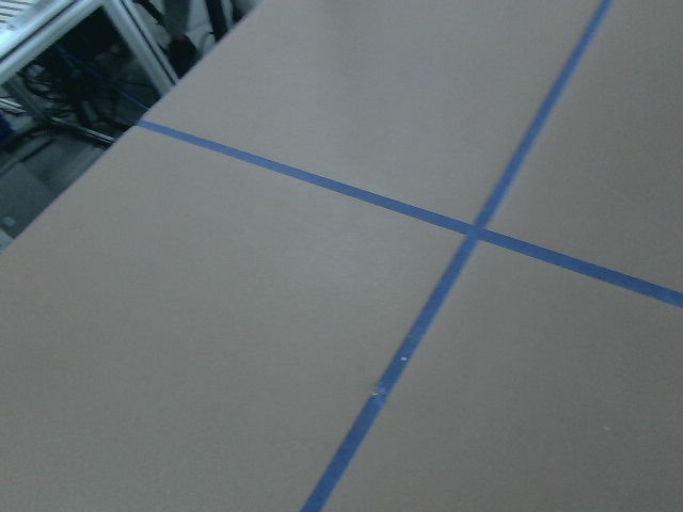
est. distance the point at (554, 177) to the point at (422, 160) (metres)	0.116
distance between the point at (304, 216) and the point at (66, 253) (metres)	0.254
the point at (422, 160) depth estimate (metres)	0.456
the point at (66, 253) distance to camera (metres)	0.503
